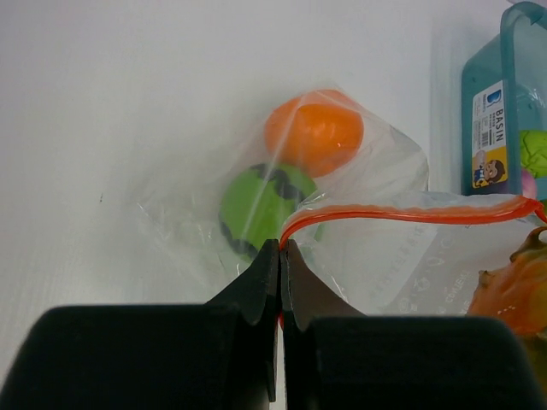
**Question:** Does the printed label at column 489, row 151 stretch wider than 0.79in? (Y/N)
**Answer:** Y

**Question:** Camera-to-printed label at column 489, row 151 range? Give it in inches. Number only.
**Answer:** 15.1

